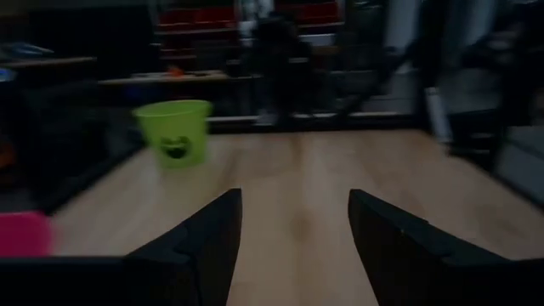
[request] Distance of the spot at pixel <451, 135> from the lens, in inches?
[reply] 26.3 inches
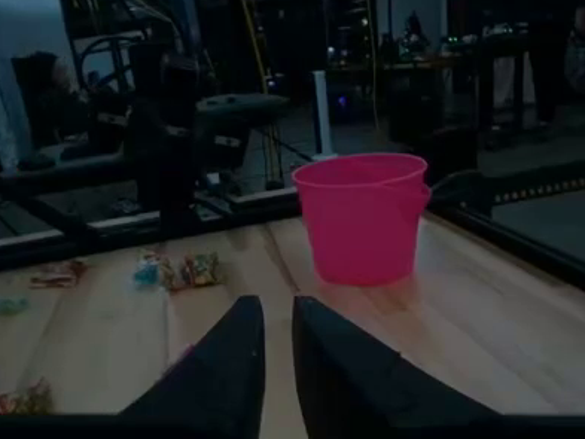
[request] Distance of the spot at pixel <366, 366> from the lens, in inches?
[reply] 2.8 inches
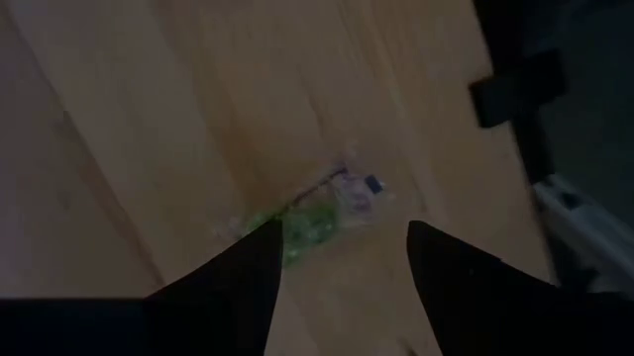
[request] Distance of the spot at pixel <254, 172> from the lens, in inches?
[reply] 6.0 inches
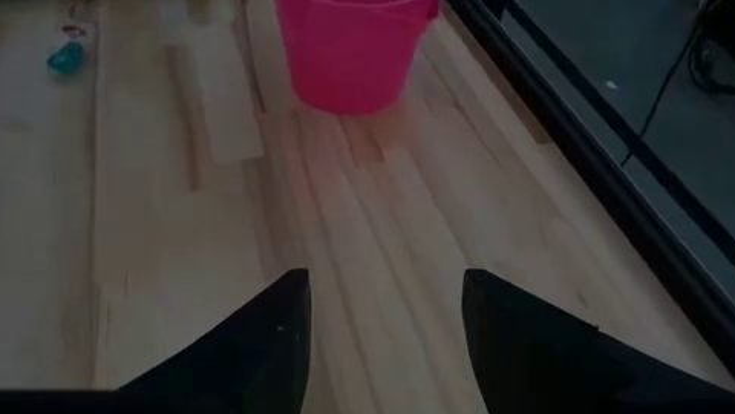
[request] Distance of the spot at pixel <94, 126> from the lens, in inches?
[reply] 16.3 inches
